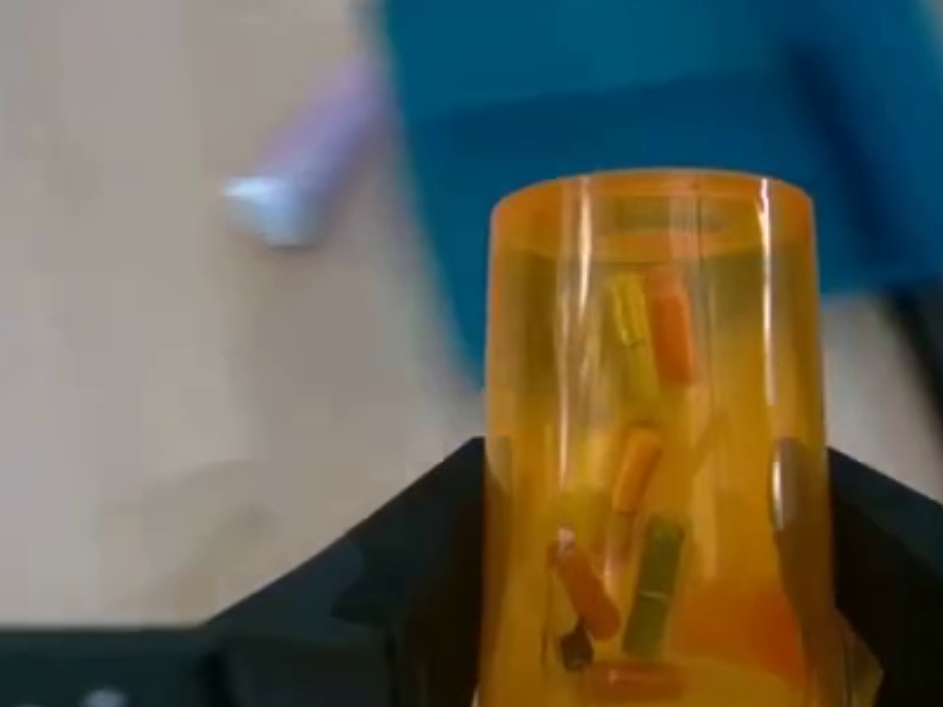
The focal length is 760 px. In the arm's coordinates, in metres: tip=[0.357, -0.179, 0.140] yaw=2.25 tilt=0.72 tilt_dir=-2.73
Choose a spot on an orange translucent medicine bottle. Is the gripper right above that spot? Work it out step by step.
Orange translucent medicine bottle: at (654, 382)
Where the gripper would land: (630, 484)
Offset right in the image ≈ -0.008 m (as if seen from straight overhead; perspective puts the point's pixel right of the landing spot)
Offset up in the image ≈ 0.005 m
Image right, in the arm's axes = (cos(yaw), sin(yaw)) = (cos(2.25), sin(2.25)) = (-0.628, 0.778)
Image up, in the arm's axes = (-sin(yaw), cos(yaw)) = (-0.778, -0.628)
Move = offset right × image right + offset up × image up = -0.008 × (-0.628, 0.778) + 0.005 × (-0.778, -0.628) = (0.001, -0.009) m
Goal = tip + move = (0.357, -0.179) + (0.001, -0.009) = (0.358, -0.188) m
Distance to move = √(0.001² + (-0.009)²) = 0.009 m
Lined up (within 0.02 m)? 0.009 < 0.02, so yes
